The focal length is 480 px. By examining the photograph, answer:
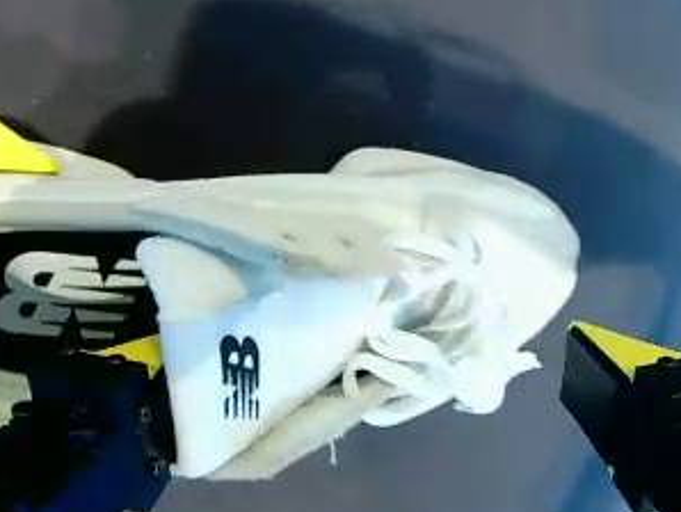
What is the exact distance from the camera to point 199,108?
18.7 centimetres

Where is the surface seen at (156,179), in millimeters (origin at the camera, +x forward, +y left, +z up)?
(186, 76, 28)

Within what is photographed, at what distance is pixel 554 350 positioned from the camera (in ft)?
0.981

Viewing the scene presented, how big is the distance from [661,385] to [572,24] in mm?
279

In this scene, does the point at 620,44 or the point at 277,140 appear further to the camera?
the point at 620,44

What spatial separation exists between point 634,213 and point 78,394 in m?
0.365

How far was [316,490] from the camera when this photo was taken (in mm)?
241

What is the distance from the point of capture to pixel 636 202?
318 mm

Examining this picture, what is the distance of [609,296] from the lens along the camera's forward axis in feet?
1.041

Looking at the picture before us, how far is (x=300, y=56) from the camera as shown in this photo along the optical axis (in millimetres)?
200

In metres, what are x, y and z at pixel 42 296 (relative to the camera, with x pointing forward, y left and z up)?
(0.141, 0.100, -0.019)

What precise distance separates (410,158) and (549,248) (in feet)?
0.245

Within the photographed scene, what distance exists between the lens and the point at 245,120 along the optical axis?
19.6 centimetres

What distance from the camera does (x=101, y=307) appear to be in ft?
0.497

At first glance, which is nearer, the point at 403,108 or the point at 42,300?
the point at 42,300

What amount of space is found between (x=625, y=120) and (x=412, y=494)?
297mm

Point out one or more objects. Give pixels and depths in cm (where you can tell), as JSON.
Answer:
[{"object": "tongue", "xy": [229, 382]}, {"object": "dark insole", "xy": [39, 293], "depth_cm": 14.0}]
